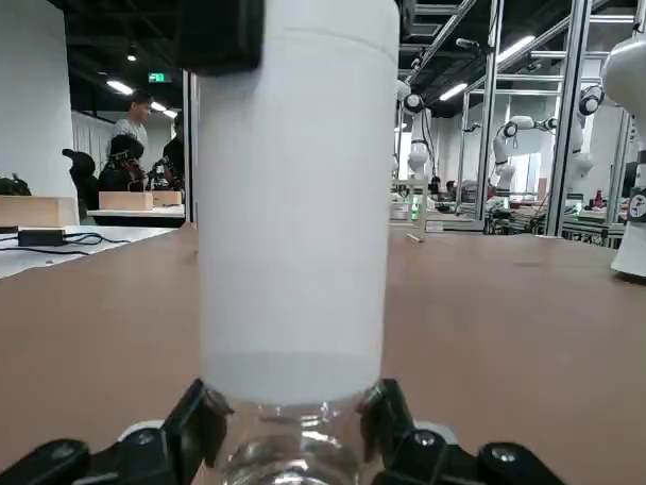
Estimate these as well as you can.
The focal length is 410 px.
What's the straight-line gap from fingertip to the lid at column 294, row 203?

roughly 3 inches

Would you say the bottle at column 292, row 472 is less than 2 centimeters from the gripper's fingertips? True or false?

false

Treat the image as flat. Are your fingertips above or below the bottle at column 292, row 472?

above

